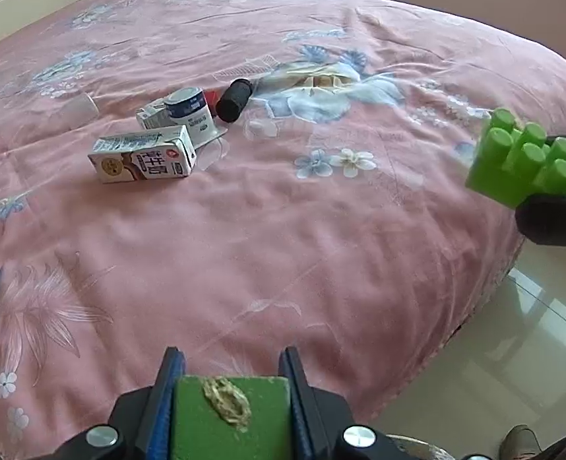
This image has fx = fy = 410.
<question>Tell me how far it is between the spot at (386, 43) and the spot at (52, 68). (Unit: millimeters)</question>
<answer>851</answer>
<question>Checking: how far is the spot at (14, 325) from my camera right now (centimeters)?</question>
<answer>30.6</answer>
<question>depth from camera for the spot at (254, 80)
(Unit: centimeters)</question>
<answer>57.1</answer>
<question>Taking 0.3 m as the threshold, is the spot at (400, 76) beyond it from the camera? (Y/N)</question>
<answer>Y.</answer>
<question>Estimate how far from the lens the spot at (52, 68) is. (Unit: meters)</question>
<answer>0.909</answer>
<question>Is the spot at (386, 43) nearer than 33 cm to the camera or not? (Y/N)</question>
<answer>N.</answer>
